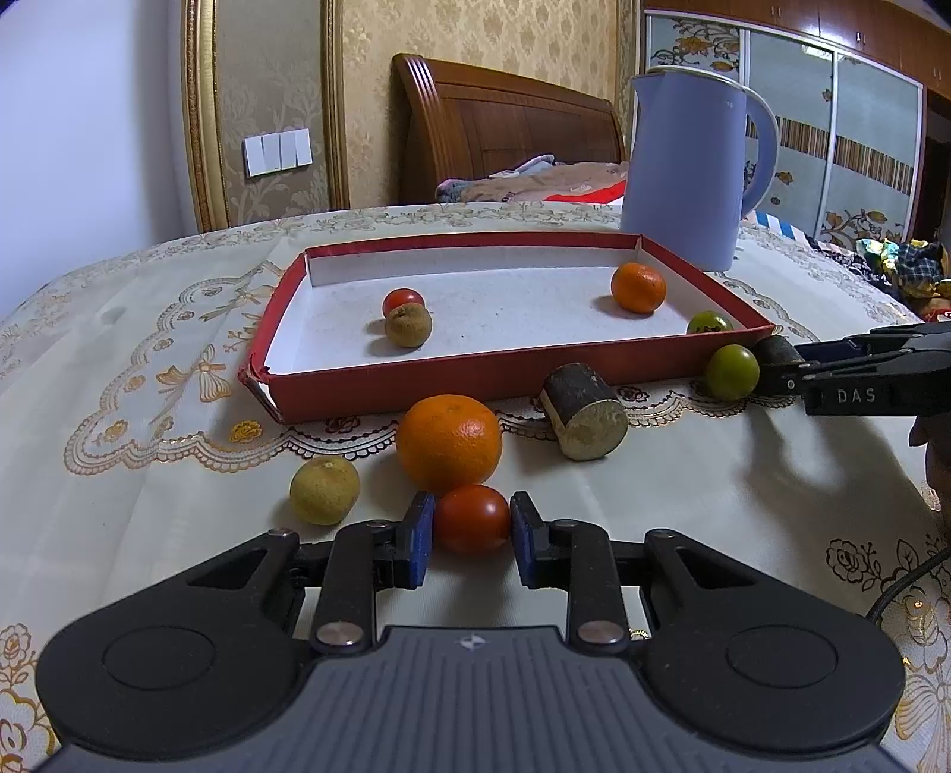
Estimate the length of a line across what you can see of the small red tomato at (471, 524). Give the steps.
Real span ≈ 2.4 cm
Endpoints: (471, 484), (471, 555)
Span in pixels = 555 - 484 = 71 px
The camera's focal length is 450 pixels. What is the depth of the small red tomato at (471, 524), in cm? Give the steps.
Depth = focal length · real span / span in pixels = 450 · 2.4 / 71 = 15.2 cm
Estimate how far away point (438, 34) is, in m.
1.084
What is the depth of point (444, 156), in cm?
115.2
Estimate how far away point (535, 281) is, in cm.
36.7
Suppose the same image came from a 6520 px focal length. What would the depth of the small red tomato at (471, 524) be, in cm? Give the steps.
Depth = focal length · real span / span in pixels = 6520 · 2.4 / 71 = 220.4 cm
